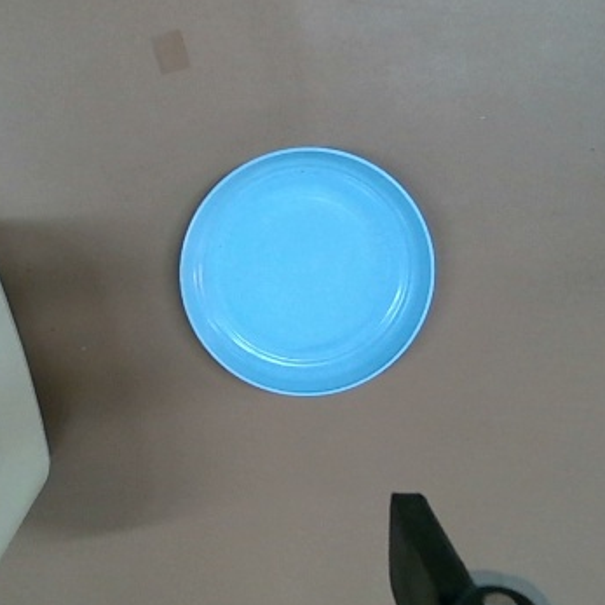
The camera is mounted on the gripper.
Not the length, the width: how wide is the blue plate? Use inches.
7.8 inches
